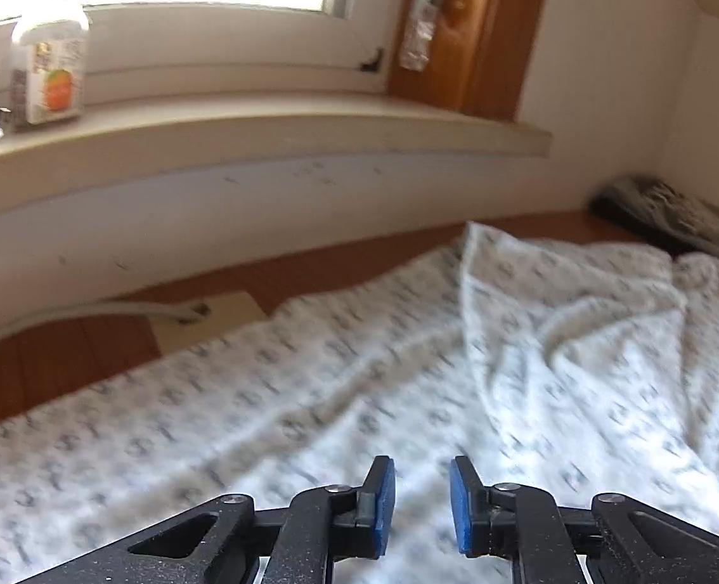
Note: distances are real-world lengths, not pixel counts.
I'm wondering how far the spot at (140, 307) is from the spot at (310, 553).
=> ~22.2cm
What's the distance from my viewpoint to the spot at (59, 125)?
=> ~21.6cm
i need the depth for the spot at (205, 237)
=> ~31.0cm
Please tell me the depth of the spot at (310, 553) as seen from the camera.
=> ~7.0cm
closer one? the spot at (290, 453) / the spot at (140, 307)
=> the spot at (290, 453)
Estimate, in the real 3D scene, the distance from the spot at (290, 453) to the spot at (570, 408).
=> ~14.0cm
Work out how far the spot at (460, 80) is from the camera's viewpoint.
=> ~39.4cm
